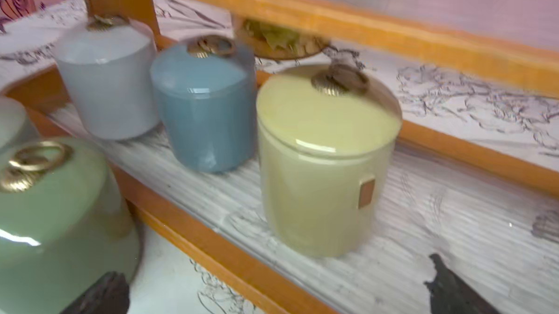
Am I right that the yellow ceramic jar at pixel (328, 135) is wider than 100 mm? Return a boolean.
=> false
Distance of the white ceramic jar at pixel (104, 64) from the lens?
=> I'd estimate 235 mm.
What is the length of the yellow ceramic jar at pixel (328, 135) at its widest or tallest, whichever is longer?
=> That's around 114 mm.
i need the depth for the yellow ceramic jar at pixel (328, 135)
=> I'd estimate 155 mm.
